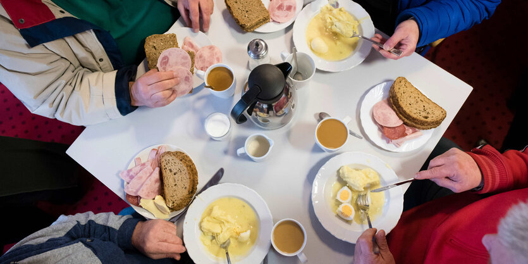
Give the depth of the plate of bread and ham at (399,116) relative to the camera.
87.9 centimeters
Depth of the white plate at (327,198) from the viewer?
85.1 centimeters
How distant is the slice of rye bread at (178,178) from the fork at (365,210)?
46.9 centimeters
